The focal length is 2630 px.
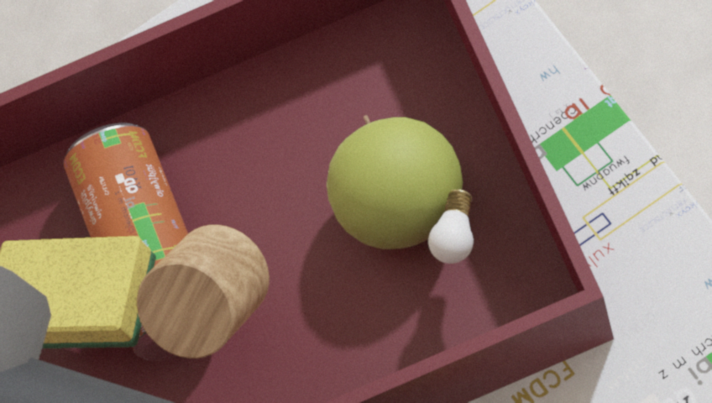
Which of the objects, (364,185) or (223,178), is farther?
(223,178)

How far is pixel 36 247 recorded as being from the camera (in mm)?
1489

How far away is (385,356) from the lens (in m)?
1.497

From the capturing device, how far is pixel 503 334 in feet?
4.639

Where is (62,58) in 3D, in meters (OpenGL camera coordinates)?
(-0.293, 0.143, -2.618)

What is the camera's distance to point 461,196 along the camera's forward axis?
1462mm

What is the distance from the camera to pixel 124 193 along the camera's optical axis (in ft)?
4.928

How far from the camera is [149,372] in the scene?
1517mm

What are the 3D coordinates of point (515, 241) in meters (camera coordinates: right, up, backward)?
(0.091, -0.023, -1.509)

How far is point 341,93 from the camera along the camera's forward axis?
5.119 ft

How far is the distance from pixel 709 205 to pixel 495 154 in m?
0.953

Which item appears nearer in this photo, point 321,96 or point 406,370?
point 406,370

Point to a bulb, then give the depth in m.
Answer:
[452,229], 1.444 m

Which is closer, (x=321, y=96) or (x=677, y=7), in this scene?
(x=321, y=96)

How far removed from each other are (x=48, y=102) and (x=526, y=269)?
0.295 meters

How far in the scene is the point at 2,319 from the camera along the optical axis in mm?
789

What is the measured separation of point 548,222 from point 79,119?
29.3cm

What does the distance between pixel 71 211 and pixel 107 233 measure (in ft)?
0.227
